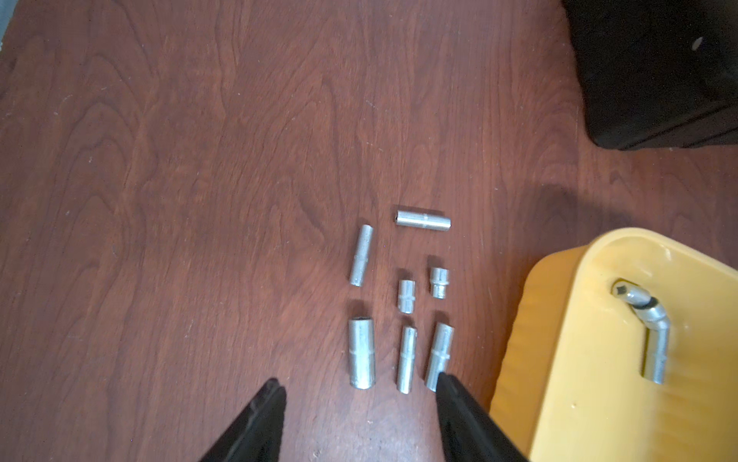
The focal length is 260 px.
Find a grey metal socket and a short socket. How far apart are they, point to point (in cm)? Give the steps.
Grey metal socket: at (365, 235), depth: about 21.4 cm
Short socket: at (439, 275), depth: about 21.2 cm
Offset across the image: about 6.8 cm
Depth offset = 21.4 - 21.2 = 0.2 cm
Distance = sqrt(offset across the image^2 + depth offset^2) = sqrt(6.8^2 + 0.2^2) = 6.8 cm
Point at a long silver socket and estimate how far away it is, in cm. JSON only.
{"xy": [444, 331], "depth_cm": 20.7}
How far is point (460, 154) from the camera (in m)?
0.244
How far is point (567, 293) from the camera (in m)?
0.173
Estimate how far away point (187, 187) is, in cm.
21.5
